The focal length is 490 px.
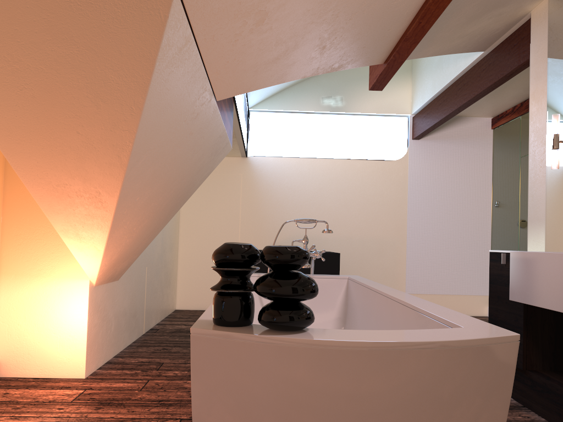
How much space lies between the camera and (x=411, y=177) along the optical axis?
6118 millimetres

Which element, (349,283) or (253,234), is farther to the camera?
(253,234)

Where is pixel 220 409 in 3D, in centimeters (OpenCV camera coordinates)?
(-15, 43, 117)

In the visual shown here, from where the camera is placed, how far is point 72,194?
86.0 inches

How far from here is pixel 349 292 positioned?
9.95ft

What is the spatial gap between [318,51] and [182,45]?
1.02 metres

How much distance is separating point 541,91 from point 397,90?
308 cm

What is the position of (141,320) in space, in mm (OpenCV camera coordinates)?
(-1236, 794, 4286)

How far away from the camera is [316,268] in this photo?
493cm

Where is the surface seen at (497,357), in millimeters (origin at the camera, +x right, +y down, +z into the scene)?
(515, 303, 1162)

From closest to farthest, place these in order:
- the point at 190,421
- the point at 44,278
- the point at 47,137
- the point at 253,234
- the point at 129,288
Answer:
the point at 47,137 → the point at 190,421 → the point at 44,278 → the point at 129,288 → the point at 253,234

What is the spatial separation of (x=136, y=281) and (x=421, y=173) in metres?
3.79

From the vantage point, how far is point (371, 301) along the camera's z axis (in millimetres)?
2397

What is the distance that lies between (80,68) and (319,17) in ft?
3.36

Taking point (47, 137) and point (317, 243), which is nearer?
point (47, 137)

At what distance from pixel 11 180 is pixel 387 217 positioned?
14.1 feet

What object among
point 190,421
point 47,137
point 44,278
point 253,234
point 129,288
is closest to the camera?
point 47,137

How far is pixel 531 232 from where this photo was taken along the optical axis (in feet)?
10.8

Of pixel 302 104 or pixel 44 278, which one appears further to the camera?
pixel 302 104

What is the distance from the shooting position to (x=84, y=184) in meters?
2.12

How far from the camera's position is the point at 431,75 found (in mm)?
5479

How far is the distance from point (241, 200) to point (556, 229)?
377cm

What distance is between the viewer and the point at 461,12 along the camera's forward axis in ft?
9.42
